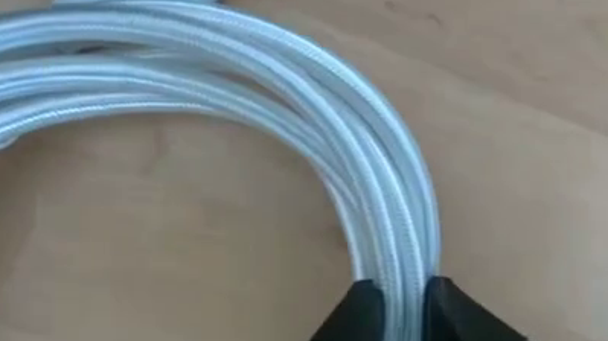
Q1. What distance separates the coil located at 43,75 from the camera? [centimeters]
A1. 10.5 cm

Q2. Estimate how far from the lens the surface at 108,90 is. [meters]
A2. 0.109 m

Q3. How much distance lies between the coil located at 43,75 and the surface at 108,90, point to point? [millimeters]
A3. 12 mm

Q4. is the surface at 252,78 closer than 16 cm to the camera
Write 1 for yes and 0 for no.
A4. 1

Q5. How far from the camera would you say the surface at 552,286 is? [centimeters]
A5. 11.5 cm

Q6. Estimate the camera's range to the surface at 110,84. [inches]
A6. 4.2 in

